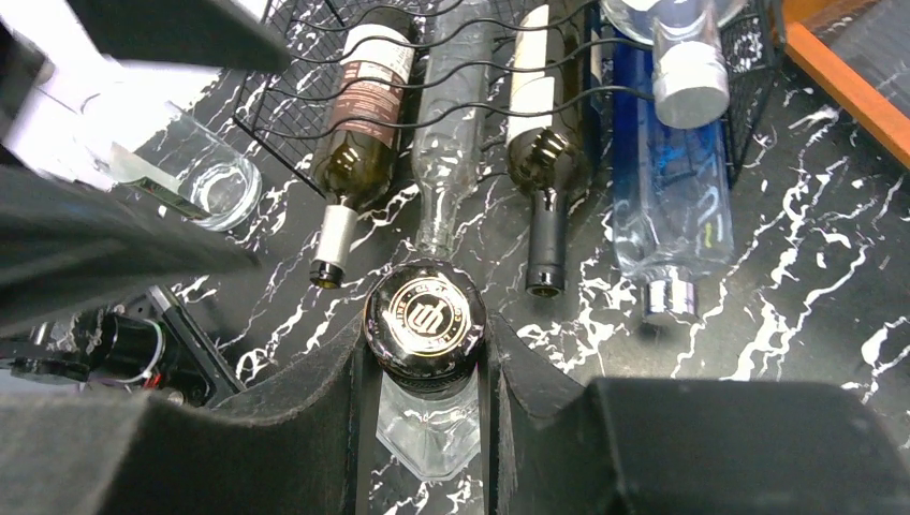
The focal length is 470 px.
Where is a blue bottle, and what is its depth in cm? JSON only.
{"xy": [671, 192], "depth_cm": 29.9}
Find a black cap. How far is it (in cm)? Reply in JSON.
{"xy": [425, 313], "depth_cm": 10.7}
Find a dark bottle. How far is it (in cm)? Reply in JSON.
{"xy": [355, 152], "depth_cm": 41.1}
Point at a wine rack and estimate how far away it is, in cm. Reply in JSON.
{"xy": [282, 107], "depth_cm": 56.8}
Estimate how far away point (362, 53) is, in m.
0.435
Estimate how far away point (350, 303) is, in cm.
43.7
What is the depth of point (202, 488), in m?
0.045
